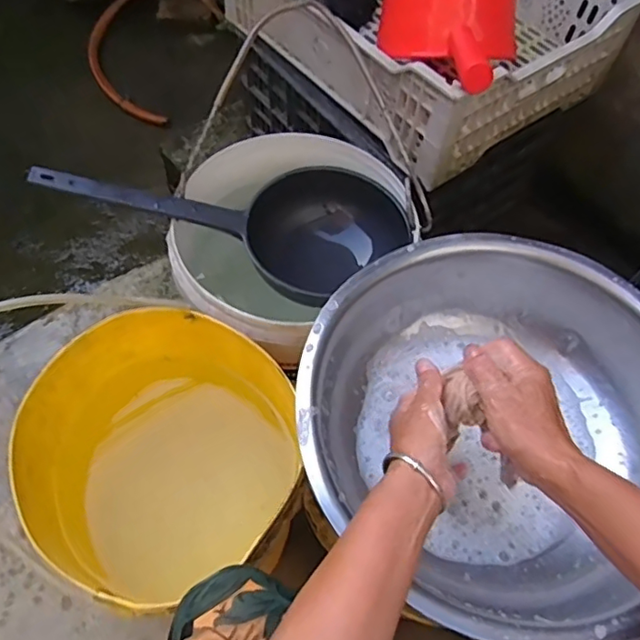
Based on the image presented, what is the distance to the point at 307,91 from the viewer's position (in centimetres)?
94.0

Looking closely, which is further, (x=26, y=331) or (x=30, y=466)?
(x=26, y=331)

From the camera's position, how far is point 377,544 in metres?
0.40

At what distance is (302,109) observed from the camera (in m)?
0.99

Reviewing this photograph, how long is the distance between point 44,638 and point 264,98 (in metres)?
0.97

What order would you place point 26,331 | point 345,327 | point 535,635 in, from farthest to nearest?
1. point 26,331
2. point 345,327
3. point 535,635

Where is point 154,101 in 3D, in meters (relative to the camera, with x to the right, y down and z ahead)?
(-0.456, -0.597, 1.546)

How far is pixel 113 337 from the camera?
0.65 m

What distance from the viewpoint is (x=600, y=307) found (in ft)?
1.91

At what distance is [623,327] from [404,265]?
21.7 cm

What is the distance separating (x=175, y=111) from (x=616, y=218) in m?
1.10

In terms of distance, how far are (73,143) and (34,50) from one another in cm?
37.9

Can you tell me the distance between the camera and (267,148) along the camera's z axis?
78.8cm

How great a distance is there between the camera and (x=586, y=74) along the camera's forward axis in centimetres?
89.3

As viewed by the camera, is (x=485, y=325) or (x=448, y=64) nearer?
(x=485, y=325)

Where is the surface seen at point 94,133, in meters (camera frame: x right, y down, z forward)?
(-0.637, -0.525, 1.576)

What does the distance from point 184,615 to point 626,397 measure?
452mm

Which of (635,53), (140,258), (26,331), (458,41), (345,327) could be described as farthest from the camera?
(140,258)

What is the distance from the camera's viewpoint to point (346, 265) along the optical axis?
75.4 cm

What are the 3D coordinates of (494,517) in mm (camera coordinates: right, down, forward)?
(163, 188, 552)

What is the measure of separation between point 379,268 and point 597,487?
26.4 cm

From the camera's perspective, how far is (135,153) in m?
1.52

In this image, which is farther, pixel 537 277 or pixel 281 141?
pixel 281 141
